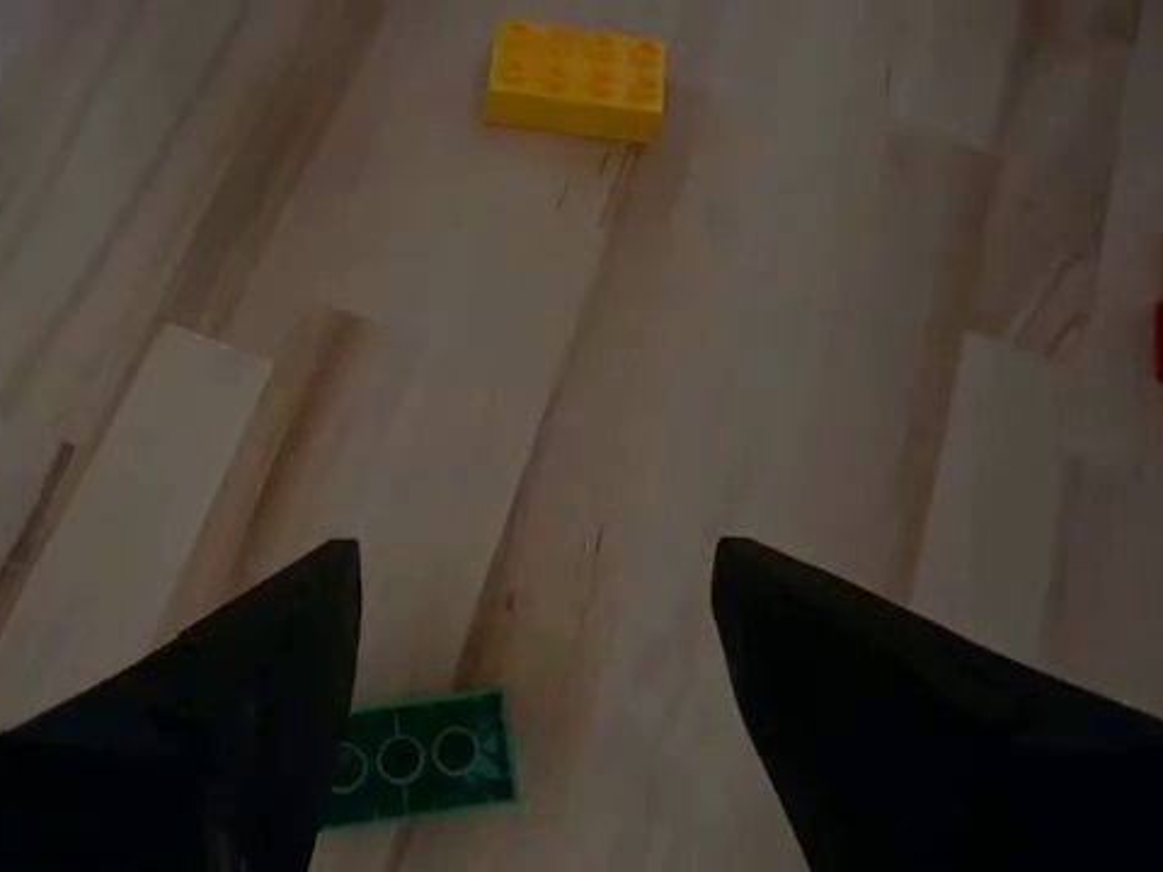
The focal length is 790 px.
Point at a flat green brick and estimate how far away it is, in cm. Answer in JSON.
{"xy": [417, 752], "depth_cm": 22.2}
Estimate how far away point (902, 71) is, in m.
0.317
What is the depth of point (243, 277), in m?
0.276
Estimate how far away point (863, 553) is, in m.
0.269
